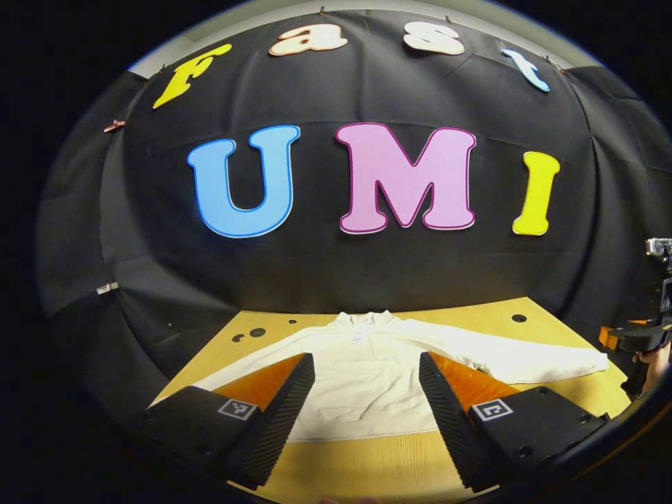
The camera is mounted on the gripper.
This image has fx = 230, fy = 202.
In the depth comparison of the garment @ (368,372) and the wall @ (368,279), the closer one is the garment.
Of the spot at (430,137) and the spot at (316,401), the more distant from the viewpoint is the spot at (430,137).
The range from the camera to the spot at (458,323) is 0.56 m.
